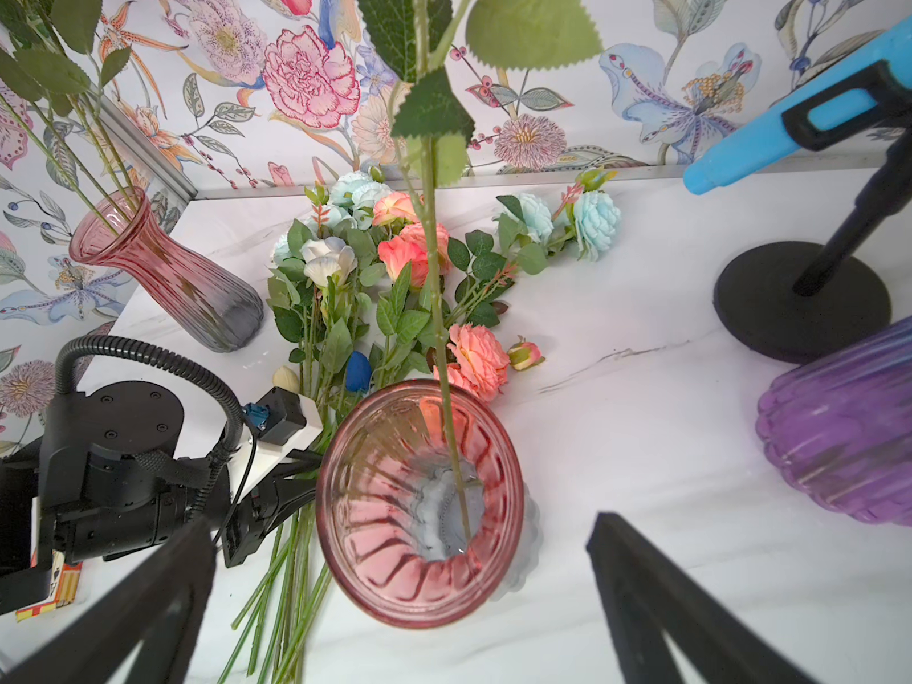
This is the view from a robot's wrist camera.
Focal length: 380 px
Measured along the approach axis, the fingertips are short of the pink ribbed vase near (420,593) by 0.038 metres.
To point right at the pink ribbed vase, I need to shift 0.008 metres right and 0.082 metres down.
Laterally, the black stand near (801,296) lies away from the gripper tips by 0.345 metres right.
